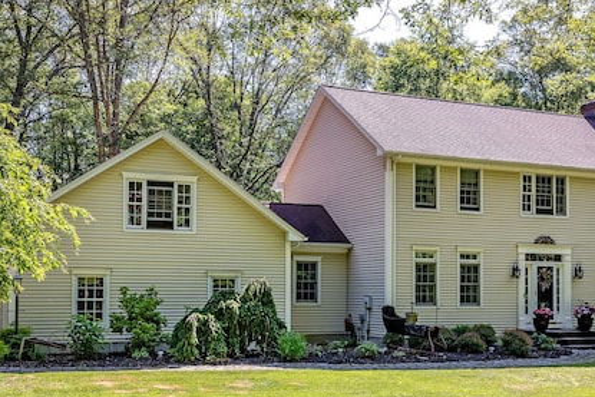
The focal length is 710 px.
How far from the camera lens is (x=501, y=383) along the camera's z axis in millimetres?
11882

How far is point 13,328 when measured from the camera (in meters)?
15.8

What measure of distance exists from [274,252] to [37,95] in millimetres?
14055

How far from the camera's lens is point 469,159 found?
763 inches

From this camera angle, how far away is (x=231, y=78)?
3310cm

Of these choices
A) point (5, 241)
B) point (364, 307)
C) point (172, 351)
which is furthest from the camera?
point (364, 307)

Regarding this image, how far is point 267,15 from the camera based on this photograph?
36.4ft

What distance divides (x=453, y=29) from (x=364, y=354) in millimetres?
7389

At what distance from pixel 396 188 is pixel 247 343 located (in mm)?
6300

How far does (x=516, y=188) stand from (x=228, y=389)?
12.7m

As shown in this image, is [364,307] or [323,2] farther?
[364,307]

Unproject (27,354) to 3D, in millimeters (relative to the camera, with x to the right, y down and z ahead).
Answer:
(-5564, 3227, 14538)

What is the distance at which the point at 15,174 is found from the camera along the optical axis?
11002 mm

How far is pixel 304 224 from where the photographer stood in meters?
21.0

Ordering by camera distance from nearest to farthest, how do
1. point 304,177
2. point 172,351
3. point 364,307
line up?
point 172,351 → point 364,307 → point 304,177

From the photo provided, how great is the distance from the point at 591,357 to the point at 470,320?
3.87m

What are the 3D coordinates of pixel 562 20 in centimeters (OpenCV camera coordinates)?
(409, -273, 1113)

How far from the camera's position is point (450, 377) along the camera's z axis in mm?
12536

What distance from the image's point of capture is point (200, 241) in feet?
57.6

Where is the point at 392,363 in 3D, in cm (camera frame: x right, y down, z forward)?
(199, 347, 1481)

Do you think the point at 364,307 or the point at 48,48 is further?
the point at 48,48

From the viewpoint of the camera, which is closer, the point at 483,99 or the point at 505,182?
the point at 505,182

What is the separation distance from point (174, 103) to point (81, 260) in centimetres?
1817
